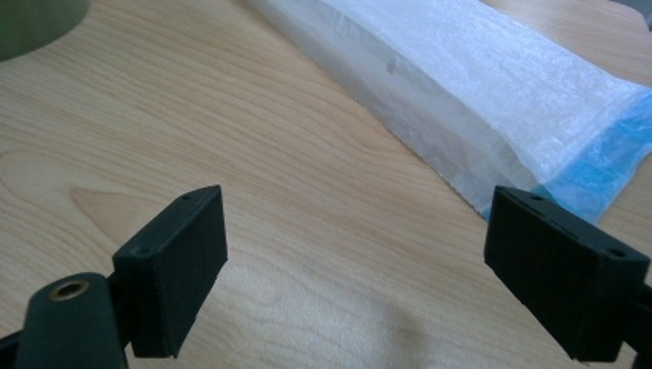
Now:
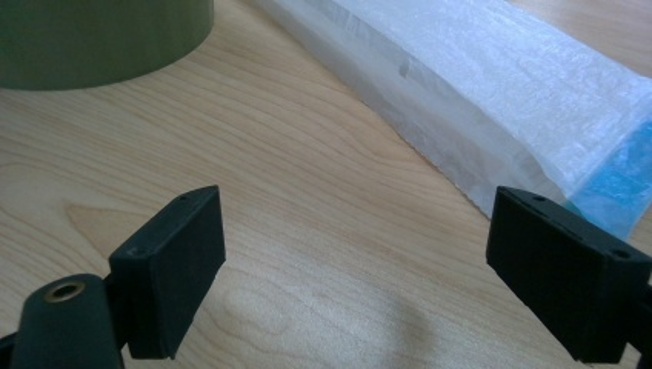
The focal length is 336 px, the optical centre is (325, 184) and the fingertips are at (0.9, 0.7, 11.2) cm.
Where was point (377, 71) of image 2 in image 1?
[366, 68]
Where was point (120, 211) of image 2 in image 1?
[123, 194]
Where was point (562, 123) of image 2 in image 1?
[540, 120]
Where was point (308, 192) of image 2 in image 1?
[300, 180]
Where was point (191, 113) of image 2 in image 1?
[189, 106]
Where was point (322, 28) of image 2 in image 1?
[314, 29]
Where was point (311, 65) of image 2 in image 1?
[304, 64]
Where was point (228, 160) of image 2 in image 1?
[225, 150]
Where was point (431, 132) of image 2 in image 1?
[417, 126]
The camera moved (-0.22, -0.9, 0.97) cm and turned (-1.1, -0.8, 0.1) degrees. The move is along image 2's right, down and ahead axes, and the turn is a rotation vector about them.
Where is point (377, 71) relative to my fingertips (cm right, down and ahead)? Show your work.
In image 1: (366, 68)
Lens distortion: small, but the parallax is too slight for a reliable depth
Depth ≈ 20.5 cm
Right of the camera = (x − centre x) × depth ÷ focal length = (377 − 325) × 20.5 ÷ 336 = 3.2 cm
Down from the camera = (y − centre y) × depth ÷ focal length = (71 − 184) × 20.5 ÷ 336 = -6.9 cm
Offset = (right, down, depth) − fingertips = (3.2, -6.9, 20.5) − (0.9, 0.7, 11.2) = (2.3, -7.6, 9.3) cm
Between the fingers? no
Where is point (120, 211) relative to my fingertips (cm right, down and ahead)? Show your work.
In image 1: (123, 194)
Lens distortion: small
Without the rotation = (123, 194) rotated by (1.1, 0.8, -0.1) degrees = (129, 188)
Shift in y = 188 − 211 = -23 px
Pixels from centre = 188 − 184 = 4 px
Depth = (focal length × move down − pixels from centre × move ahead) ÷ shift = (336 × (-0.9) − 4 × 0.97) ÷ (-23) = (-302.4 − 3.88) ÷ (-23) = -306.28 ÷ (-23) = 13.3 cm
Right of the camera = (x − centre x) × depth ÷ focal length = (120 − 325) × 13.3 ÷ 336 = -8.1 cm
Down from the camera = (y − centre y) × depth ÷ focal length = (211 − 184) × 13.3 ÷ 336 = 1.1 cm
Offset = (right, down, depth) − fingertips = (-8.1, 1.1, 13.3) − (0.9, 0.7, 11.2) = (-9.0, 0.4, 2.1) cm
Between the fingers? no
